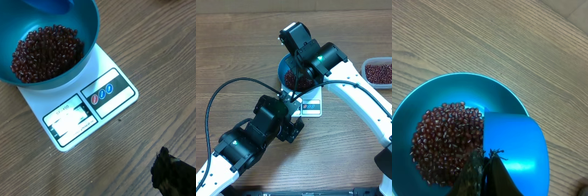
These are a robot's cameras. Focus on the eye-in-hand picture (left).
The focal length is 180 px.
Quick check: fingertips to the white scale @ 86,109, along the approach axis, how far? Around 16.7 centimetres.
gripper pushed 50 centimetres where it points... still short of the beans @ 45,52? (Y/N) N.
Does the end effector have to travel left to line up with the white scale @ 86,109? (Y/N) N.
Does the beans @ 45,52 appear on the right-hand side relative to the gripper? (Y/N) N.
